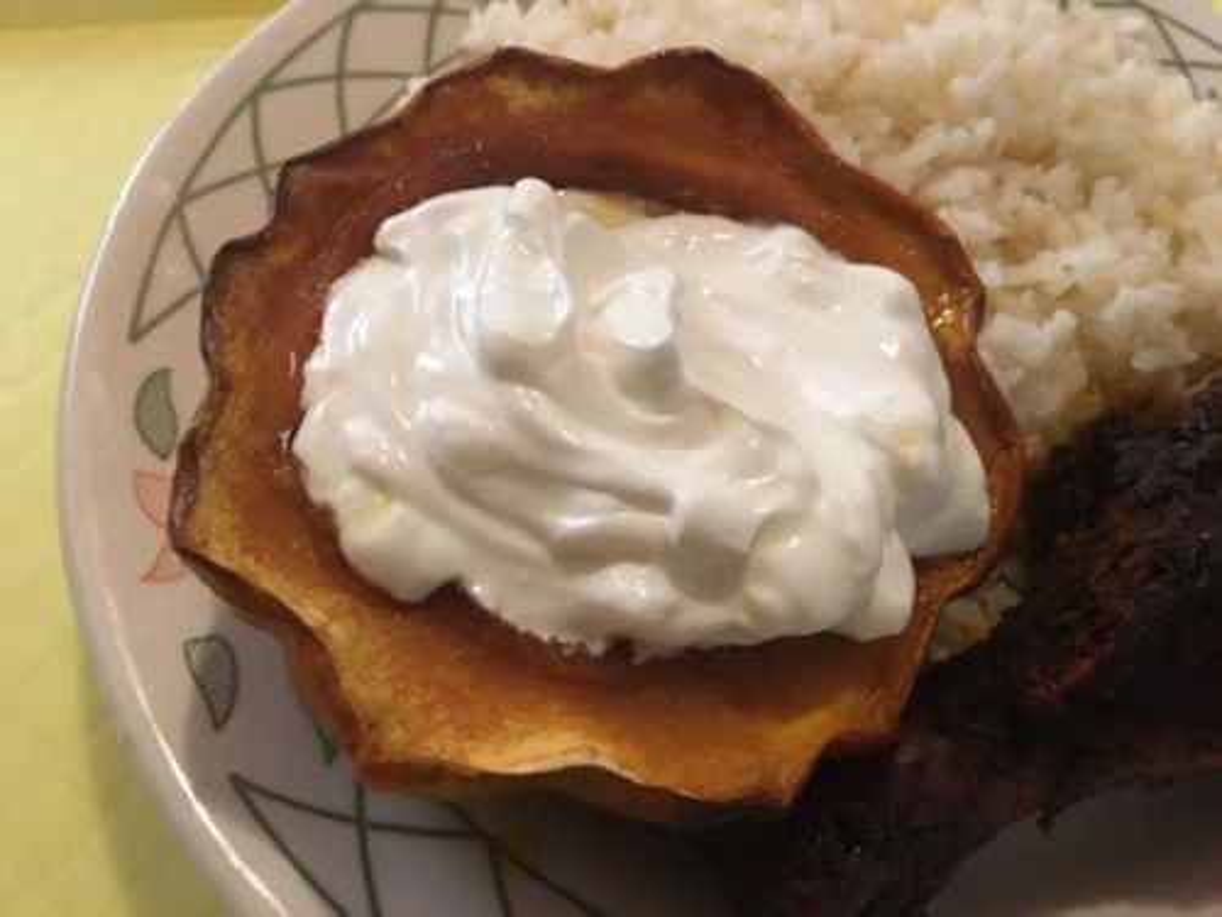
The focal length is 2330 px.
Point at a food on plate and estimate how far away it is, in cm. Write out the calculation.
Location: (450, 644)
Endpoints: (531, 783), (575, 64)
Size in the image = √((575 − 531)² + (783 − 64)²) = 720 px
True size ≈ 11.0 cm
Depth = focal length × true size ÷ size in the image = 2330 × 11.0 ÷ 720 = 35.6 cm
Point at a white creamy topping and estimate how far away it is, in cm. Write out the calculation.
Location: (634, 424)
Endpoints: (306, 370), (981, 482)
Size in the image = √((981 − 306)² + (482 − 370)²) = 684 px
True size ≈ 10.2 cm
Depth = focal length × true size ÷ size in the image = 2330 × 10.2 ÷ 684 = 34.7 cm
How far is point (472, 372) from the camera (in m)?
0.346
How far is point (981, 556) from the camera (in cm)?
37.1
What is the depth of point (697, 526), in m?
0.335
